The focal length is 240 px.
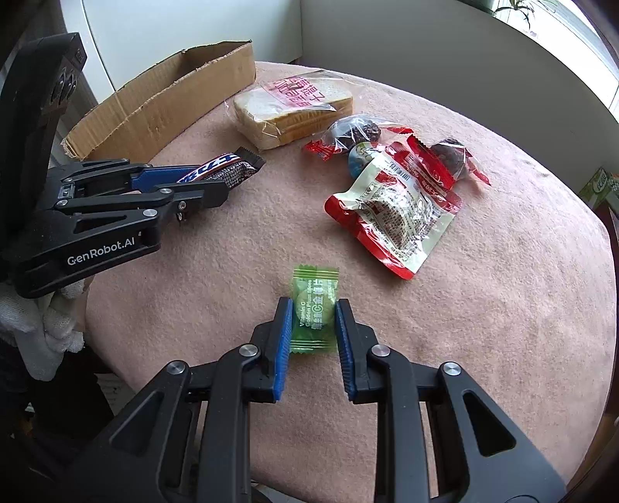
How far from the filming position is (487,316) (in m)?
0.123

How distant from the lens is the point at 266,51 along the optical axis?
51.2 cm

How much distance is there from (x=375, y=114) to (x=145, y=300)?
0.273 metres

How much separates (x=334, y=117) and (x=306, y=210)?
0.322ft

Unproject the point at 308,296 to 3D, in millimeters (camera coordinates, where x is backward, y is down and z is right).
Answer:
(-123, 27, -1)

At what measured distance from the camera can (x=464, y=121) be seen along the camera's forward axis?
0.230 metres

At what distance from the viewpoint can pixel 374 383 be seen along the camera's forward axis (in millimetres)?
65

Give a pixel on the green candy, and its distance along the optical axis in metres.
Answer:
(312, 310), 0.119 metres

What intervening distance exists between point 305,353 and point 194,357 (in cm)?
6.7

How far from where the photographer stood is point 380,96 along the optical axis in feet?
0.808

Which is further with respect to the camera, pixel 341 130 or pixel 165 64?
pixel 165 64

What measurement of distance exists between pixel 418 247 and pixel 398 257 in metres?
0.021

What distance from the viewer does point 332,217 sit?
147 mm

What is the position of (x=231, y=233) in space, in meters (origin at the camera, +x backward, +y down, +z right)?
(-0.157, -0.007, -0.054)

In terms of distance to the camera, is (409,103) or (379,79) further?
(379,79)

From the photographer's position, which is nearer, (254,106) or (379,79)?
(254,106)

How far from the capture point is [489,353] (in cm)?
11.1

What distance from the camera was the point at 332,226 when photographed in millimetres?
158
